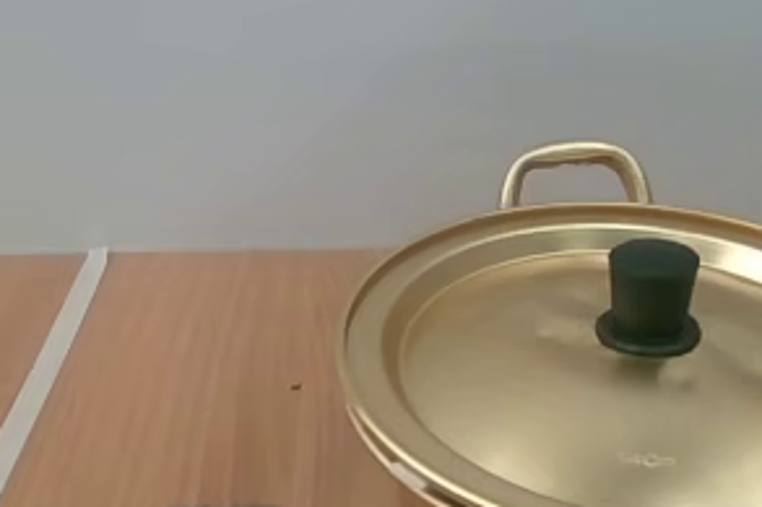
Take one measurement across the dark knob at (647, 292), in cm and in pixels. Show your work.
Real span ≈ 3.1 cm
Endpoints: (647, 240), (647, 354)
Span in pixels = 354 - 240 = 114 px
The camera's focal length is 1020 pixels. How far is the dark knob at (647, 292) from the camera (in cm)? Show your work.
Distance from the camera = focal length * real span / span in pixels = 1020 * 3.1 / 114 = 27.7 cm
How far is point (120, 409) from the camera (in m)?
0.390
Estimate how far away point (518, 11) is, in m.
0.431
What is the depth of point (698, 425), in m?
0.250
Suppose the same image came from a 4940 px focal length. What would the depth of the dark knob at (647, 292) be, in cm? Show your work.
Distance from the camera = focal length * real span / span in pixels = 4940 * 3.1 / 114 = 134.3 cm
